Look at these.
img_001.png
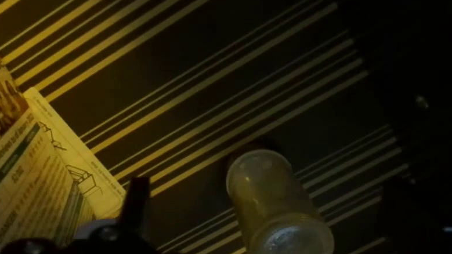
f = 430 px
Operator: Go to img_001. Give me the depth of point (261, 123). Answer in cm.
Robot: 28.3cm.
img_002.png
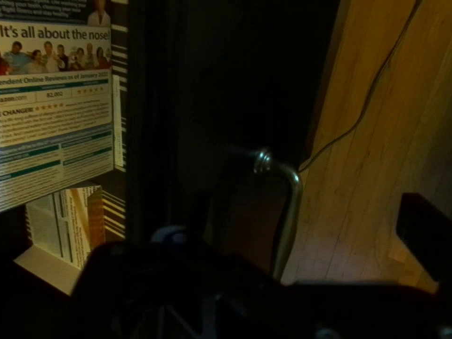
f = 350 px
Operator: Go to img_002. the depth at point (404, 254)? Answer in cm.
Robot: 127.7cm.
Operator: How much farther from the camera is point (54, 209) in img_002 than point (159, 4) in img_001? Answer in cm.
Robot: 24.1cm.
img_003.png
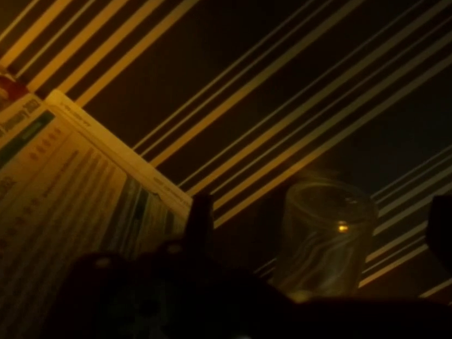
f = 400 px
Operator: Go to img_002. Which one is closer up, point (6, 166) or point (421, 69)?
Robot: Point (6, 166).
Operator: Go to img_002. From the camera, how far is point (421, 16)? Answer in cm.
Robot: 104.2cm.
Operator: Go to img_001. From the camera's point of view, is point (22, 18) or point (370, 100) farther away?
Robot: Point (370, 100).
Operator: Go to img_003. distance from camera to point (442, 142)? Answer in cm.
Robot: 19.5cm.
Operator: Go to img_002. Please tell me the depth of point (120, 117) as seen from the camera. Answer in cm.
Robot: 37.2cm.
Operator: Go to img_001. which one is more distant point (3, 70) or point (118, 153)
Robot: Point (118, 153).
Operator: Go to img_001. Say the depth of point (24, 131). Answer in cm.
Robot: 23.0cm.
